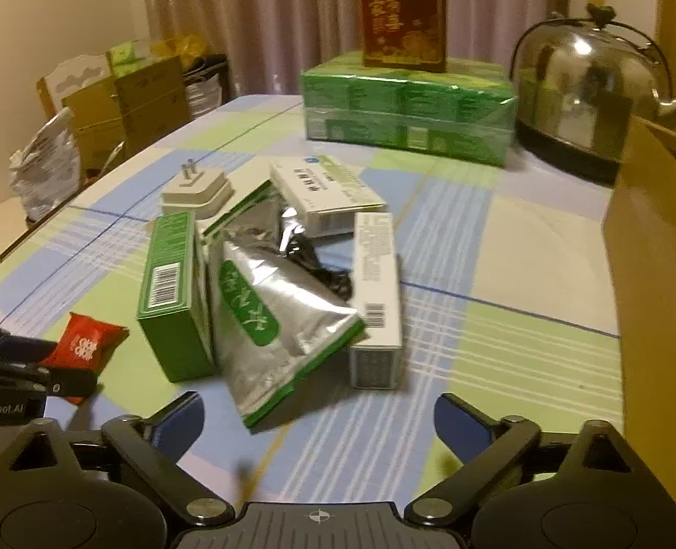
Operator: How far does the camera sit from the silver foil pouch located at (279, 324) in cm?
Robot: 20.1 centimeters
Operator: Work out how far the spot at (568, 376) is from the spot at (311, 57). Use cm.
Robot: 146.9 centimeters
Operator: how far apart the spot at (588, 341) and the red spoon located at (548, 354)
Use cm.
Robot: I don't see any red spoon in this image.
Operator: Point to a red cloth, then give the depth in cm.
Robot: This image doesn't seem to have a red cloth in it.
